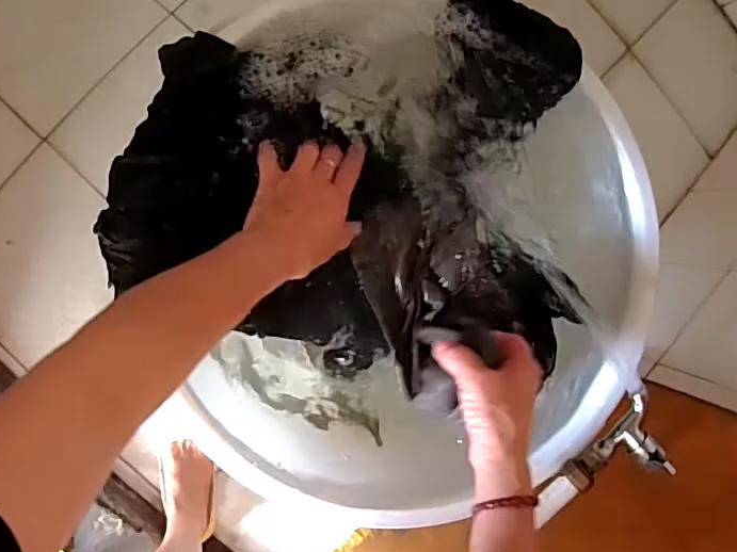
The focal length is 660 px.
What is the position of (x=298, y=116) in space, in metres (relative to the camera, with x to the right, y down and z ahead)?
(-0.056, -0.136, 0.542)

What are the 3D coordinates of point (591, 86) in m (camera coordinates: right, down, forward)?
(0.219, -0.188, 0.599)

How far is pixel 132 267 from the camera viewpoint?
0.507m

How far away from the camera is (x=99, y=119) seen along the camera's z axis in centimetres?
99.1

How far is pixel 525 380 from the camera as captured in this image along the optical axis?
0.464 meters

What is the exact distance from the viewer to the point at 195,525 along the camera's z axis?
2.940 ft

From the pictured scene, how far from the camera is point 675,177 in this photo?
1213mm

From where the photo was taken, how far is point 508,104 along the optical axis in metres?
0.592

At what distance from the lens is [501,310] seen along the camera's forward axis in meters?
0.604

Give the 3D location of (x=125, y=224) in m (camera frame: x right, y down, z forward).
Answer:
(-0.193, -0.045, 0.501)

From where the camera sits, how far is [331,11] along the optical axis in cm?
53.8

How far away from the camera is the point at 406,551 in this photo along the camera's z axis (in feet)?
2.779

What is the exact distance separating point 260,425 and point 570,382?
0.324 metres
